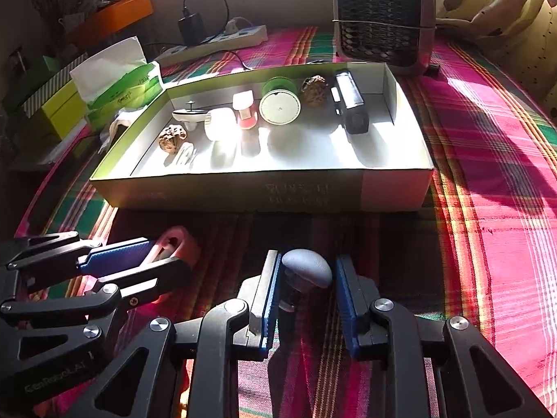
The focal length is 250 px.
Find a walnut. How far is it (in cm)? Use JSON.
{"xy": [314, 85], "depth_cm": 20.3}
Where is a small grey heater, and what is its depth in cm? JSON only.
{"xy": [385, 15], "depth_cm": 20.4}
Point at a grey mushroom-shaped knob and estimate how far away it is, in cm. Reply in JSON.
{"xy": [307, 268], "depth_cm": 10.5}
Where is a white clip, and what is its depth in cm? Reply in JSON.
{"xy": [186, 158], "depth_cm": 19.6}
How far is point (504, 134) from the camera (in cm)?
18.0
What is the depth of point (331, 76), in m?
0.217
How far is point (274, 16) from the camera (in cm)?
49.2
